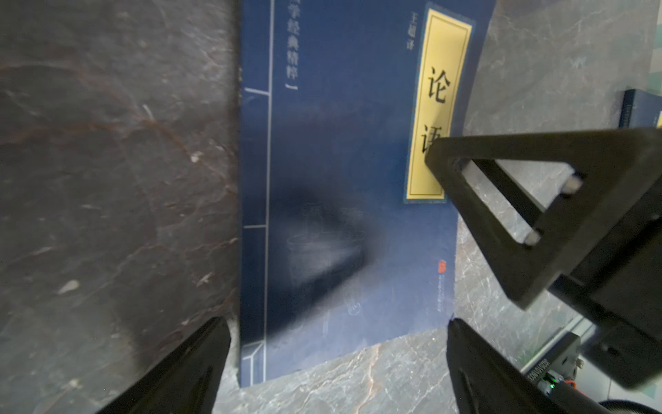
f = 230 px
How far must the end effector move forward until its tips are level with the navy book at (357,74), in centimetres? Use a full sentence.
The fingertips would come level with the navy book at (357,74) after a forward move of 5.8 cm.
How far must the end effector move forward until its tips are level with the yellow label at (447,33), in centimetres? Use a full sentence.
The fingertips would come level with the yellow label at (447,33) after a forward move of 9.2 cm.
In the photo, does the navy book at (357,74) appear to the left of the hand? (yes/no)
No.
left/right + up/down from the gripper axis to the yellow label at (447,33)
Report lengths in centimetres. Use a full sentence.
The sideways and vertical offset from the gripper's axis to the yellow label at (447,33) is 6.3 cm right and 10.8 cm up.
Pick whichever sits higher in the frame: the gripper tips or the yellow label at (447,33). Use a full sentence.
In the frame, the yellow label at (447,33) appears higher than the gripper tips.
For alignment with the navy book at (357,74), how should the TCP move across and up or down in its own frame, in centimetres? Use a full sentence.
To line the gripper up with the navy book at (357,74) in its own frame, it should move 1.1 cm right and 8.9 cm up.
